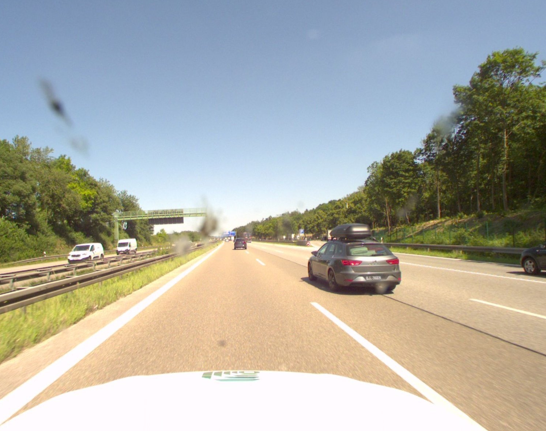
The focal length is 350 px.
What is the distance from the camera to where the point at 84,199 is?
62063mm

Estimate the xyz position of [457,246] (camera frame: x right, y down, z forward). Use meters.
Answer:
(14.25, 2.52, 30.29)

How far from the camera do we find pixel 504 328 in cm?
630

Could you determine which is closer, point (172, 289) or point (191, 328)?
point (191, 328)

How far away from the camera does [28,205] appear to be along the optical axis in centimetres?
4288

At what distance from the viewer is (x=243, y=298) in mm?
9352

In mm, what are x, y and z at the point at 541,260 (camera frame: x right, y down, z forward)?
(9132, 1597, 13688)

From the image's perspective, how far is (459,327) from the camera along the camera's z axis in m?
6.35

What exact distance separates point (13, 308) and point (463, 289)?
36.8 feet

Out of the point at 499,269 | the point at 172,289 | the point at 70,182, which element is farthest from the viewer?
the point at 70,182

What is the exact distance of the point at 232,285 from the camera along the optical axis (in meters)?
12.0

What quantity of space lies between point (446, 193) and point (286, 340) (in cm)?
7883

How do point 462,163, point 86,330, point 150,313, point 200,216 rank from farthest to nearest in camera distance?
1. point 200,216
2. point 462,163
3. point 150,313
4. point 86,330

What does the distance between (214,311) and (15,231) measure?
45.9 m

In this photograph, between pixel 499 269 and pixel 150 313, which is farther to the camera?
pixel 499 269

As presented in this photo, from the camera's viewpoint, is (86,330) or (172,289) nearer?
(86,330)

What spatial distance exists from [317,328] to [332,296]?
3.70m

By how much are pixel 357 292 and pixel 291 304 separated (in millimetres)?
1526

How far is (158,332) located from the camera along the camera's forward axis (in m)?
5.81

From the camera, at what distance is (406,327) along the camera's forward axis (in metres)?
6.38

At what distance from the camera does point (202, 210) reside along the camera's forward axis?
7844 centimetres

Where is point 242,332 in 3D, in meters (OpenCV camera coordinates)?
(-0.55, 1.91, 5.72)

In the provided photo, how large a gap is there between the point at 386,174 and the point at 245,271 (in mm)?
44109
